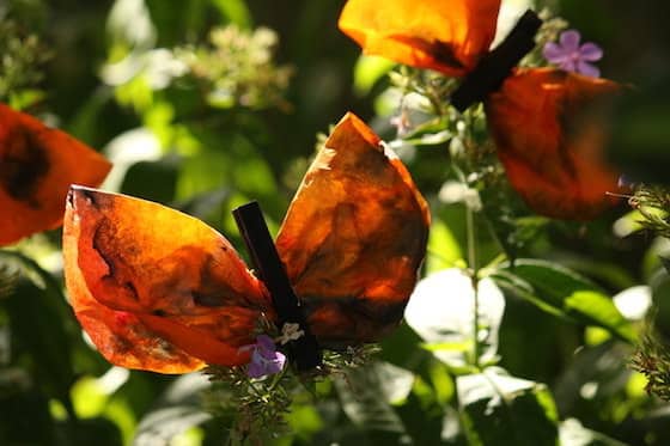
Operator: How far back from the lens is the black clothespin at (276, 283)? Round it.
Robot: About 80 centimeters.
Operator: Please tell me the depth of the spot at (121, 352) as seen from the camera. Round it.
Robot: About 81 centimeters.
Operator: What's the distance from my viewpoint to the orange butterfly craft at (211, 286)? Round it.
Robot: About 80 centimeters.
Operator: Ranking the green leaf at (564, 294) and the lower butterfly wing at (353, 238) by distance from the camera, which comes out farther?
Robot: The green leaf.
Operator: Find the distance between the purple flower at (573, 54) and the camera. Round it.
Robot: About 92 centimeters.
Operator: If I'm looking through this camera, how far away is the spot at (95, 220)? Round it.
Robot: About 79 centimeters.
